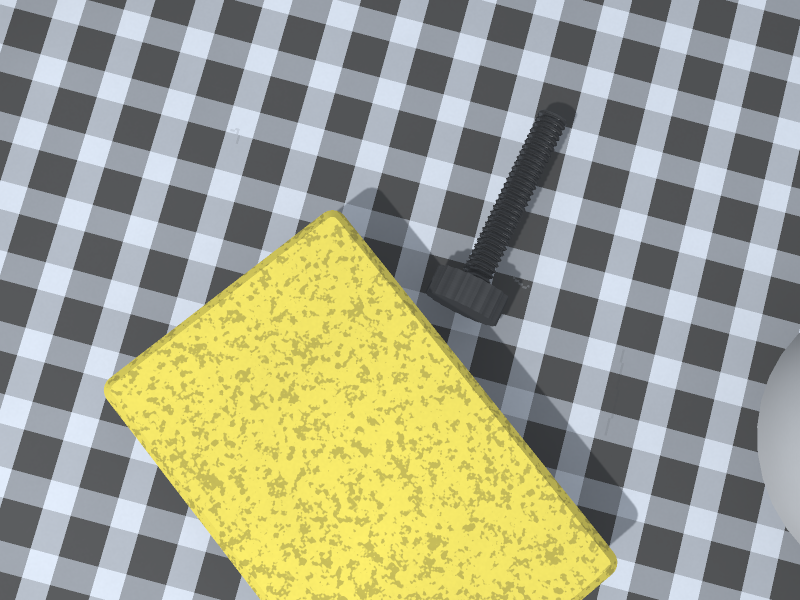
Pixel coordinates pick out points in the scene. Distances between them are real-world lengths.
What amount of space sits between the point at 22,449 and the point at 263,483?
68mm

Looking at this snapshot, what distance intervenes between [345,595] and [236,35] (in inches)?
5.69

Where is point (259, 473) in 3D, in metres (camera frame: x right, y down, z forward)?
(-0.032, 0.039, 0.251)

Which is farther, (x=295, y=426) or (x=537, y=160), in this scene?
(x=537, y=160)

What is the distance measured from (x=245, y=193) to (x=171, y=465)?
7.4 cm

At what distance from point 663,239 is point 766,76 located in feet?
0.171

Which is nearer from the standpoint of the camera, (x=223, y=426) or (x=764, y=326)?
(x=223, y=426)

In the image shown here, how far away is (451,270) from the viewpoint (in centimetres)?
26.8

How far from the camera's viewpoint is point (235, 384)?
253 millimetres

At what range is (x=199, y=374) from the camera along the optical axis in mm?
253

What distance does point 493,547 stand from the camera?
25.0cm

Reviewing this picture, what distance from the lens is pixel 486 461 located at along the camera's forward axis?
0.252 m

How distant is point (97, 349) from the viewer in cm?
28.0

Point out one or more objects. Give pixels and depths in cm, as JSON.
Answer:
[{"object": "bolt", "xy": [497, 231], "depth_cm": 27.3}]

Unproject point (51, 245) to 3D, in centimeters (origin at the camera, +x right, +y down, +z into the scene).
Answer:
(-8.8, -1.4, 28.2)

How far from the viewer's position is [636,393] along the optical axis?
0.282 metres

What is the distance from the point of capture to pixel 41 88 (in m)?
0.287
